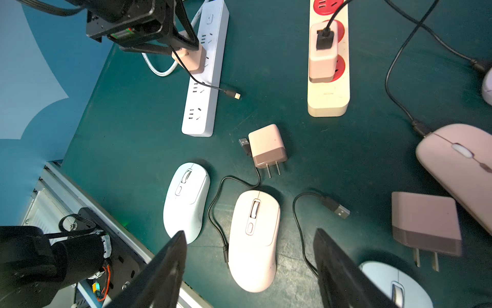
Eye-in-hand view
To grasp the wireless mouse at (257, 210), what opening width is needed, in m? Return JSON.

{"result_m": 0.055}

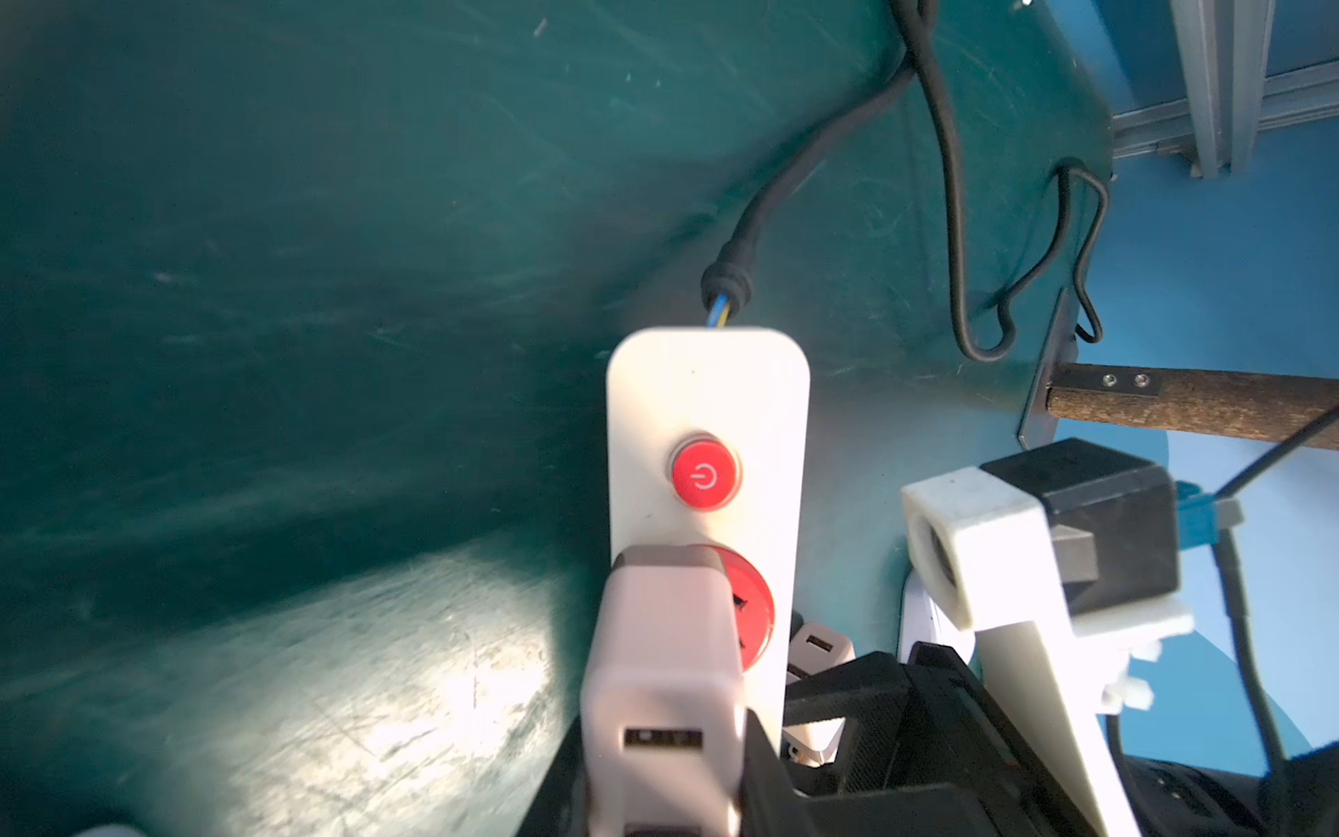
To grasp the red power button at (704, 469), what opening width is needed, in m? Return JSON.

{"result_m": 0.014}

